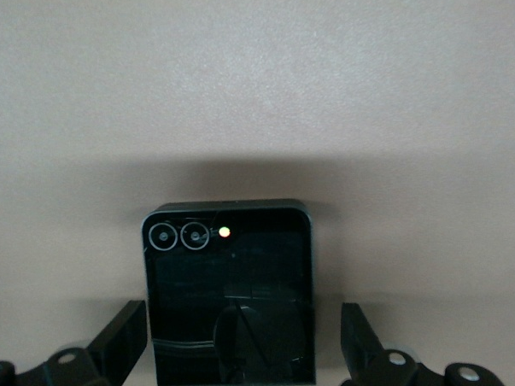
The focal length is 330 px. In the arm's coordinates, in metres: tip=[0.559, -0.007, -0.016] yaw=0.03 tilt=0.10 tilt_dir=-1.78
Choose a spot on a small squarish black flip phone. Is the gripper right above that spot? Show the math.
Small squarish black flip phone: at (230, 293)
Going straight down, the gripper lands at: (244, 309)
Error right in the picture ~ -0.003 m
Error up in the picture ~ 0.023 m
Picture right, in the arm's axes = (cos(yaw), sin(yaw)) = (cos(0.03), sin(0.03)) = (1.000, 0.030)
Picture up, in the arm's axes = (-sin(yaw), cos(yaw)) = (-0.030, 1.000)
Move = error right * picture right + error up * picture up = -0.003 * (1.000, 0.030) + 0.023 * (-0.030, 1.000) = (-0.004, 0.023) m
Goal = tip + move = (0.559, -0.007) + (-0.004, 0.023) = (0.555, 0.016) m
Length of the move = sqrt((-0.004)**2 + 0.023**2) = 0.023 m
Lined up (within 0.02 m)? 0.023 >= 0.02, so no
